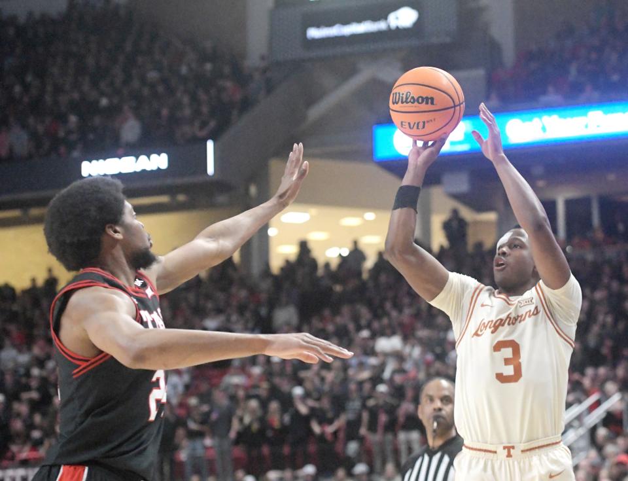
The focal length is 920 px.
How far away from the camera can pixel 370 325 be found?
56.1 feet

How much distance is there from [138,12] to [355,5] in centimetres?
760

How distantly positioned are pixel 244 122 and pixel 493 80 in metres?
5.75

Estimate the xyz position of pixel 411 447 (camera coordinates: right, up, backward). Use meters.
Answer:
(1.31, -2.80, -12.38)

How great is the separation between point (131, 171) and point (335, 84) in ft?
20.8

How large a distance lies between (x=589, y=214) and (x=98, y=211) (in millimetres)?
20619

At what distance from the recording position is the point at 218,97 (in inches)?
854

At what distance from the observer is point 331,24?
70.5ft

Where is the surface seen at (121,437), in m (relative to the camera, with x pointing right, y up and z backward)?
(-0.70, -0.72, -3.34)

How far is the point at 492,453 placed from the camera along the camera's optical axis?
177 inches

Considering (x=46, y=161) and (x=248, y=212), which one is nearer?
(x=248, y=212)

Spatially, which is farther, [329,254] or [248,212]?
[329,254]

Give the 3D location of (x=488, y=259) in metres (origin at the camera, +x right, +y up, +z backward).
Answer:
(3.42, -0.37, -17.91)

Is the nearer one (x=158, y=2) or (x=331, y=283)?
(x=331, y=283)

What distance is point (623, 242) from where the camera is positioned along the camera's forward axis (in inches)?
756

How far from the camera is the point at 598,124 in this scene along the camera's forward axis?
17.3m

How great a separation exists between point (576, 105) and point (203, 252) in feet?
47.4

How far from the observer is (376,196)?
995 inches

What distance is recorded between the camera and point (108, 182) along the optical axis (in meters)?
3.55

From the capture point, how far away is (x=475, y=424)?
4.55 m

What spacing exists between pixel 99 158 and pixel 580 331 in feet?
37.3

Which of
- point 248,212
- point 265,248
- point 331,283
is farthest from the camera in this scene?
point 265,248

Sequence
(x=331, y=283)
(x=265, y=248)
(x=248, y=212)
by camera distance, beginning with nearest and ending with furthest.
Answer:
1. (x=248, y=212)
2. (x=331, y=283)
3. (x=265, y=248)
